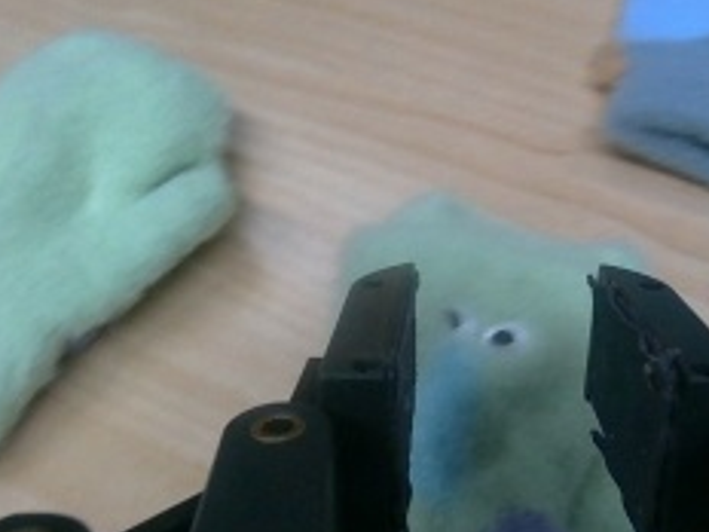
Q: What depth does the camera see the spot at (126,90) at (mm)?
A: 179 millimetres.
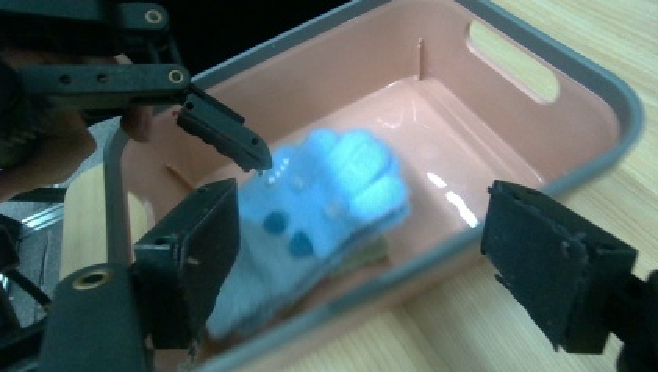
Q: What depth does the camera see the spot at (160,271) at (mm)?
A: 63 millimetres.
